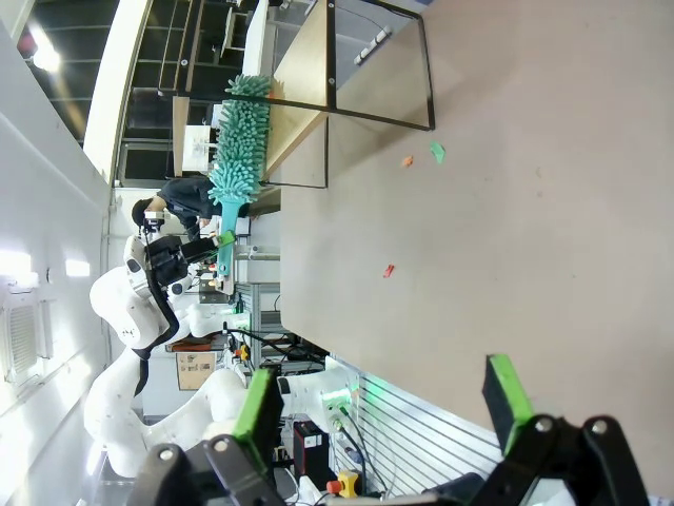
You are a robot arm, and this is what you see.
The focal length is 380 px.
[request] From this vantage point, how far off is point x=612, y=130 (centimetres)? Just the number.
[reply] 25.3
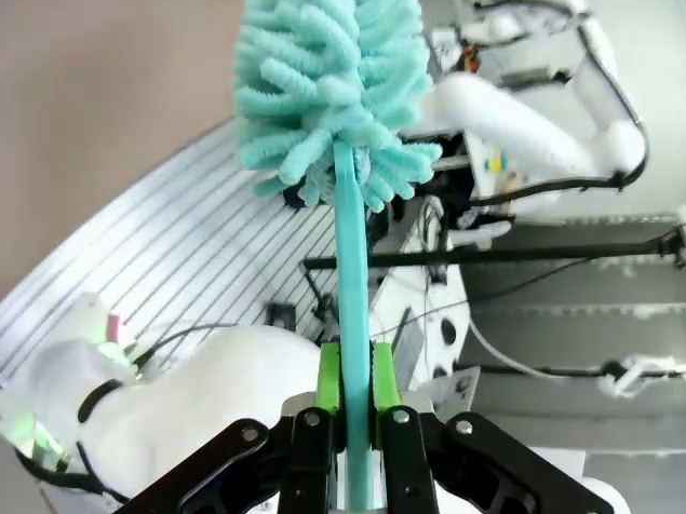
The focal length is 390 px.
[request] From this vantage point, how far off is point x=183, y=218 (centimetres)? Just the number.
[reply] 59.2
